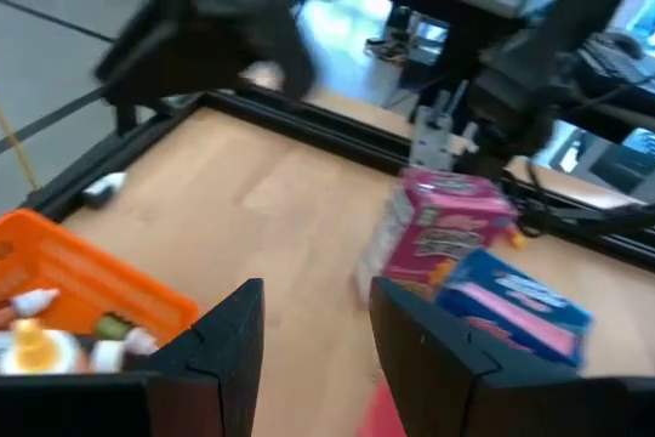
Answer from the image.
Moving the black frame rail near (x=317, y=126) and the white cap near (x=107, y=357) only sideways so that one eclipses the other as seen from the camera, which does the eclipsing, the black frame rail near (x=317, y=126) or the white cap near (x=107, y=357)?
the white cap
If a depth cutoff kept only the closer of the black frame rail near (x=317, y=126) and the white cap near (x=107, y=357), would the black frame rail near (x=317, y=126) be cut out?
yes
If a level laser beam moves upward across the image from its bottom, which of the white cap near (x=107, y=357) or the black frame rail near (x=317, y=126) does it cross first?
the white cap
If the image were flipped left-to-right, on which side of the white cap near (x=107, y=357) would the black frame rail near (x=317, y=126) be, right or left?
left
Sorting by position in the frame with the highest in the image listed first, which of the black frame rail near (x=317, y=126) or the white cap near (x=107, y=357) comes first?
the black frame rail
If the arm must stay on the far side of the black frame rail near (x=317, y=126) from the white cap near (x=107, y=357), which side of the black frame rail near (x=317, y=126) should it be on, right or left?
right
